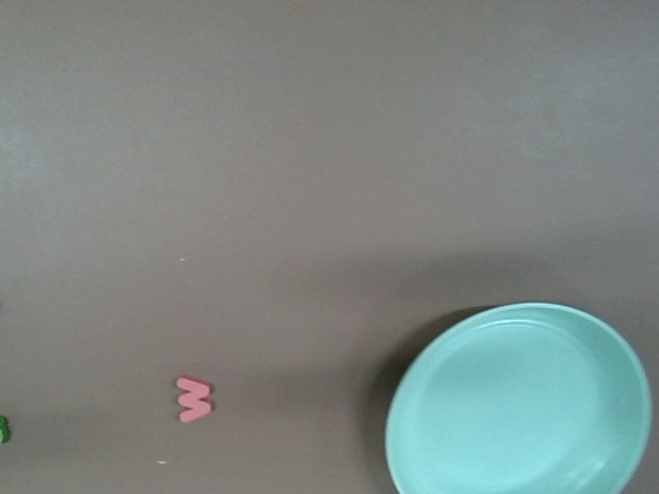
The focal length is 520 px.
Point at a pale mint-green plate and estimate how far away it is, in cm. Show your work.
Pixel: (521, 410)
Edge pixels: (388, 424), (648, 424)
Size in the image = 648 − 388 = 260 px
Physical size ≈ 19.7 cm
Distance = focal length × physical size / size in the image = 520 × 19.7 / 260 = 39.4 cm
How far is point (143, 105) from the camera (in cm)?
35.5
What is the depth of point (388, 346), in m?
0.398
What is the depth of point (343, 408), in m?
0.409
